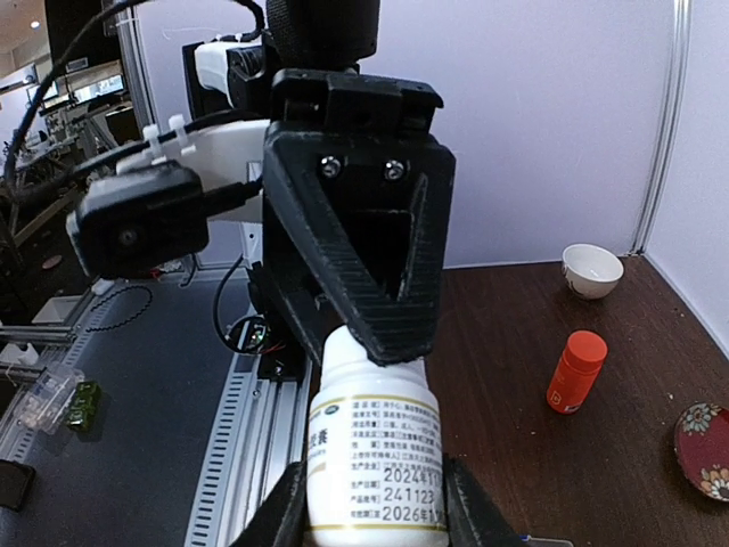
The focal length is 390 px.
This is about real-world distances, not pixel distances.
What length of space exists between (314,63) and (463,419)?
0.436 m

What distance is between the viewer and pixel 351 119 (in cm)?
12.6

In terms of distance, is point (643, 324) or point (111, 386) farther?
point (643, 324)

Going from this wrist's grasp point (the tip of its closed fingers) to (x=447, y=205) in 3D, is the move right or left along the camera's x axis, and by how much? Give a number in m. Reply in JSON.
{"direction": "right", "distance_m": 0.023}

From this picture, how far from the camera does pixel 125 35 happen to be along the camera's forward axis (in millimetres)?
489

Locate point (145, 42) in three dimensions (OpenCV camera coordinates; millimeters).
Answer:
(-395, -400, 518)

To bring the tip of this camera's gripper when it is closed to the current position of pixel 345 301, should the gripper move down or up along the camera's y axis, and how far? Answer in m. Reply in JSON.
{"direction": "up", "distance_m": 0.047}

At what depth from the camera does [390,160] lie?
0.123 meters

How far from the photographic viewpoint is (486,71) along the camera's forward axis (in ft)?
1.889

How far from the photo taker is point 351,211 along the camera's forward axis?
0.130 m

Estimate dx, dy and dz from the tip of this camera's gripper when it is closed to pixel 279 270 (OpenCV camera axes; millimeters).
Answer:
(-37, -54, 57)

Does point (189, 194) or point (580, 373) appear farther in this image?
point (580, 373)

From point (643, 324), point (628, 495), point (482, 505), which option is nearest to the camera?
point (482, 505)

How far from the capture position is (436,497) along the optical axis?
69mm

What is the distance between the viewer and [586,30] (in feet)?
1.706

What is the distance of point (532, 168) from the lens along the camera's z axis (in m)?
0.677

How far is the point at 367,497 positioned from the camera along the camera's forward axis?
0.065m

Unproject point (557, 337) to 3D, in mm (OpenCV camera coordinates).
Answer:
(296, 106, 555)

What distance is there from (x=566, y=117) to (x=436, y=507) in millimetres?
734

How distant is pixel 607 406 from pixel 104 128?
1.481m

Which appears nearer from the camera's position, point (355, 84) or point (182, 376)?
point (355, 84)

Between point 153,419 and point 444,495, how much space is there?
53.8 centimetres

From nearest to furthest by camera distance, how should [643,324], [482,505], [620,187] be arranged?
[482,505], [643,324], [620,187]

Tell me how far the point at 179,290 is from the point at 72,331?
0.251 m

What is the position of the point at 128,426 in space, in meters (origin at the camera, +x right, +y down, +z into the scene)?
(-0.353, 0.228, 0.456)

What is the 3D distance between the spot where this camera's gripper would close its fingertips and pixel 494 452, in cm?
39.1

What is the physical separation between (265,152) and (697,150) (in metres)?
0.811
